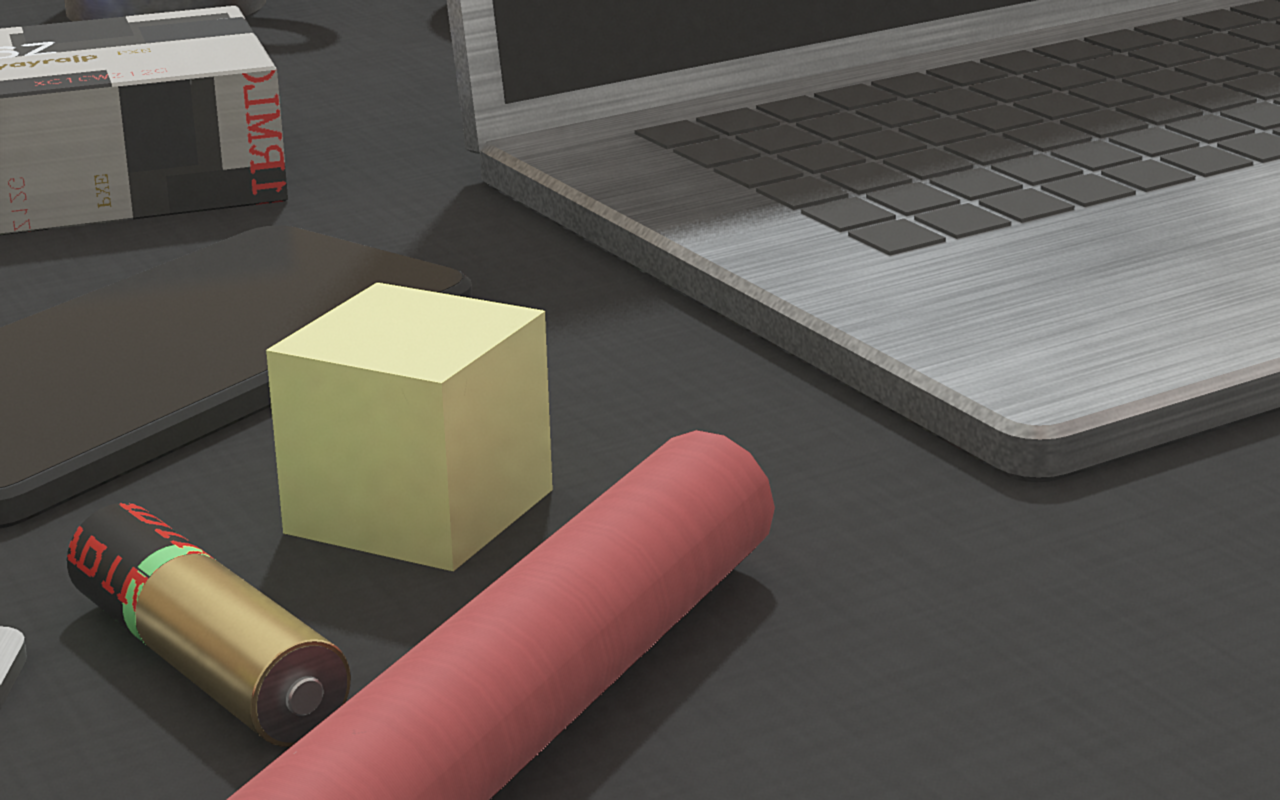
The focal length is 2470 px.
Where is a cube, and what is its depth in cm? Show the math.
Pixel: (411, 423)
Opposite edges: (274, 433), (549, 421)
Size in the image = sqrt((549 - 274)^2 + (433 - 421)^2) = 275 px
Physical size: about 5.2 cm
Depth = focal length * physical size / size in the image = 2470 * 5.2 / 275 = 46.7 cm
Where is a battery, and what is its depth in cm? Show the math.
Pixel: (209, 623)
Opposite edges: (172, 664), (241, 578)
Size in the image = sqrt((241 - 172)^2 + (664 - 578)^2) = 110 px
Physical size: about 1.8 cm
Depth = focal length * physical size / size in the image = 2470 * 1.8 / 110 = 40.4 cm
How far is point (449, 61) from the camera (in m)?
0.754
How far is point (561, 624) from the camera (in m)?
0.381
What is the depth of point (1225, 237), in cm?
56.1
